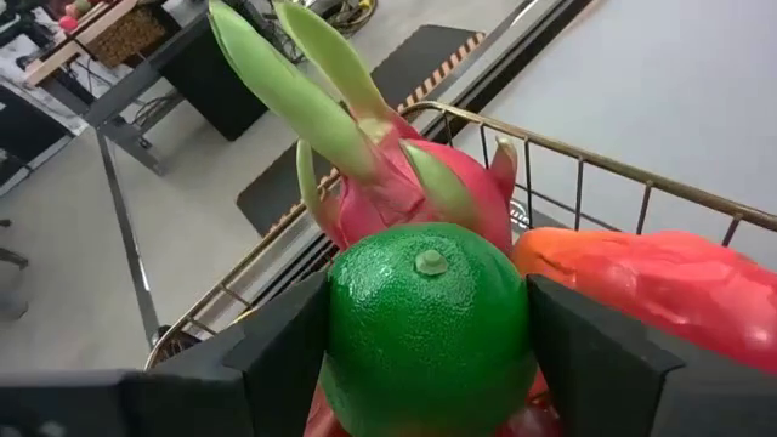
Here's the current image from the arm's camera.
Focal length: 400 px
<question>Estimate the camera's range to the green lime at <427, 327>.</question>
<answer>8.6 cm</answer>
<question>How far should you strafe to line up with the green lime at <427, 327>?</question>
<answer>0.2 cm to the left</answer>
